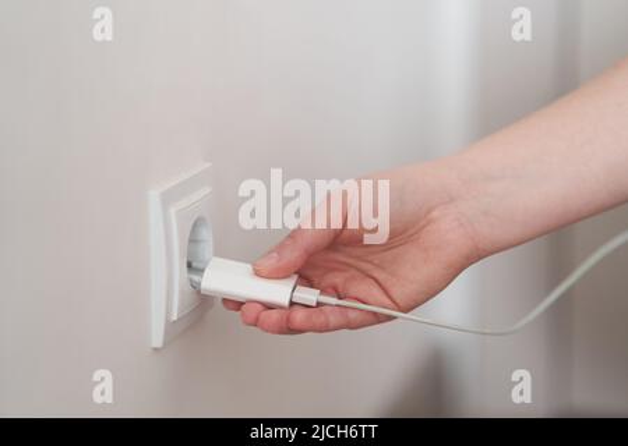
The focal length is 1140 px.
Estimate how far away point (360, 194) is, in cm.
60.4
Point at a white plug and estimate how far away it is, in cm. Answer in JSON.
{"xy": [250, 285], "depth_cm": 56.8}
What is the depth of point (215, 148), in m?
0.611
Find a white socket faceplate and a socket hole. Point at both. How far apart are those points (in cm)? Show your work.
White socket faceplate: at (175, 252), depth ≈ 57.2 cm
Socket hole: at (198, 251), depth ≈ 61.0 cm
Gap across the image ≈ 0.8 cm
Depth gap = 61.0 - 57.2 = 3.8 cm
Total distance = sqrt(gap across the image^2 + depth gap^2) = sqrt(0.8^2 + 3.8^2) = 3.9 cm
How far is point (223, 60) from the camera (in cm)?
60.5
